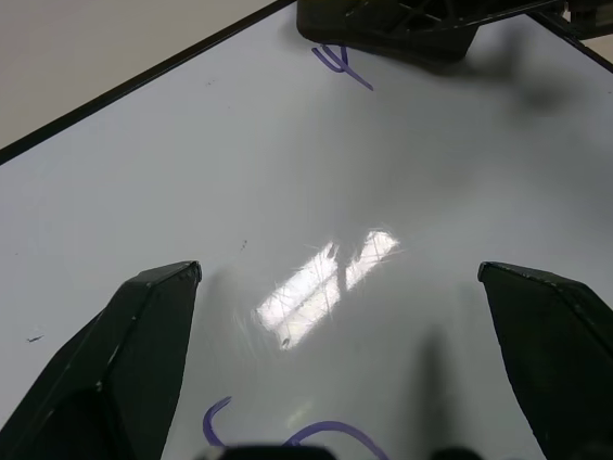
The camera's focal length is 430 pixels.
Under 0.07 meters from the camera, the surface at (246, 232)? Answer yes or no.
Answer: No
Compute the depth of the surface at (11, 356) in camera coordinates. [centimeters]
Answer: 10.3 centimeters
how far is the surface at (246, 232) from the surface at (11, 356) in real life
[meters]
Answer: 0.067 meters
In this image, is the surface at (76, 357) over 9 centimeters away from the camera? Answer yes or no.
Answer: No
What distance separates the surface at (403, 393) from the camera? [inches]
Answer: 4.4 inches
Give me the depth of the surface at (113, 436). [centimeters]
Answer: 6.1 centimeters
